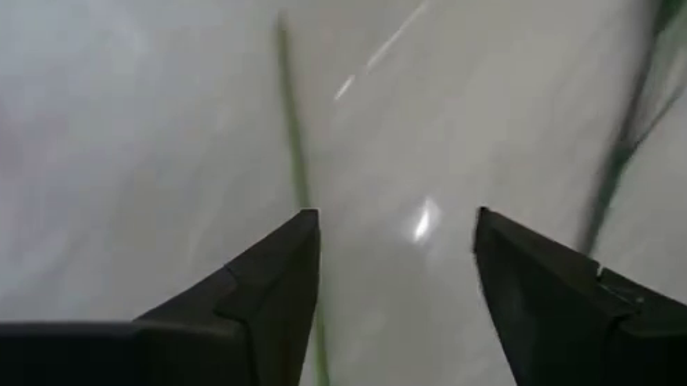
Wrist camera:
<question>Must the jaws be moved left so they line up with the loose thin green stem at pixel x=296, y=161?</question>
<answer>yes</answer>
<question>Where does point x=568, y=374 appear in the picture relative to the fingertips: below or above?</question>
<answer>below</answer>
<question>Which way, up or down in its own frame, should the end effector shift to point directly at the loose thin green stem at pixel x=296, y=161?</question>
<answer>down</answer>
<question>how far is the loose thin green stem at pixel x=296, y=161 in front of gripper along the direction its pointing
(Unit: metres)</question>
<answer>0.10 metres</answer>
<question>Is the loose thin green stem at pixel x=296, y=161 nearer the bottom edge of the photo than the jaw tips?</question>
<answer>no</answer>
